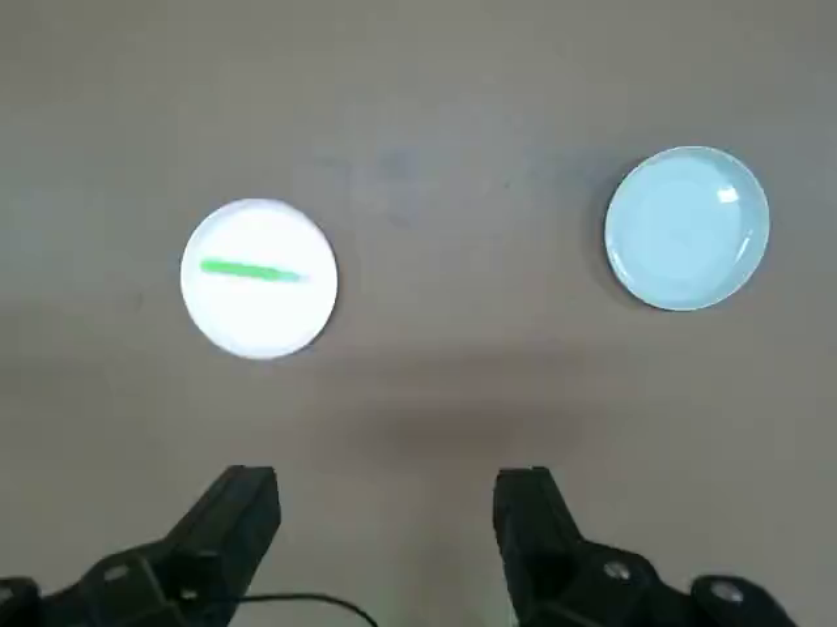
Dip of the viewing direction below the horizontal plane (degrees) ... 83°
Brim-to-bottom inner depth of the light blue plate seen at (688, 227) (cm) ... 1.3cm
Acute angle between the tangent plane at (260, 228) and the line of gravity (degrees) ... 87°
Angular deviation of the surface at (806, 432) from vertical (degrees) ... 90°
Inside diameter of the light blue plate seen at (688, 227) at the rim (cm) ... 17.1cm
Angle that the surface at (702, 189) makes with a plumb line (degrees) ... 87°
